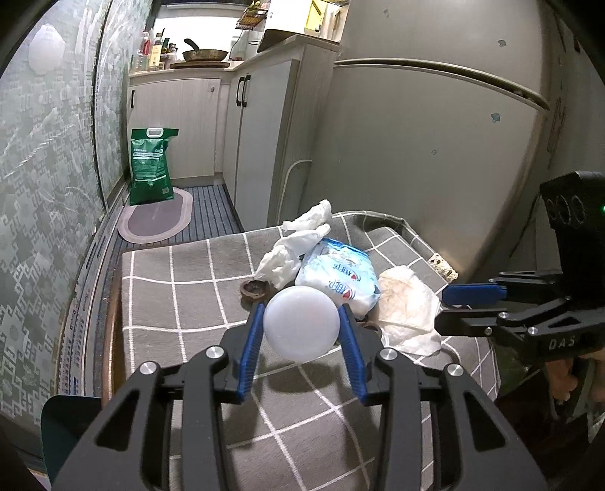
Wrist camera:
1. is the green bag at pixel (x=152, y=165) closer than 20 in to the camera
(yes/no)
no
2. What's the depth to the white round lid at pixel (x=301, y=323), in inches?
The white round lid at pixel (x=301, y=323) sits about 4.2 in away.
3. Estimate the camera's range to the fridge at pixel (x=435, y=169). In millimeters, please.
Depth: 230 mm.
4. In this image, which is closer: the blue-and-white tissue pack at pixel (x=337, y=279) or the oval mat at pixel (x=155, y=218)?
Looks like the blue-and-white tissue pack.
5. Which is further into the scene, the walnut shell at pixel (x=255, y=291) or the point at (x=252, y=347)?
I'd go with the walnut shell at pixel (x=255, y=291).
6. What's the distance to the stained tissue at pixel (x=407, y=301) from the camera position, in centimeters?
It's about 15.6 cm away.
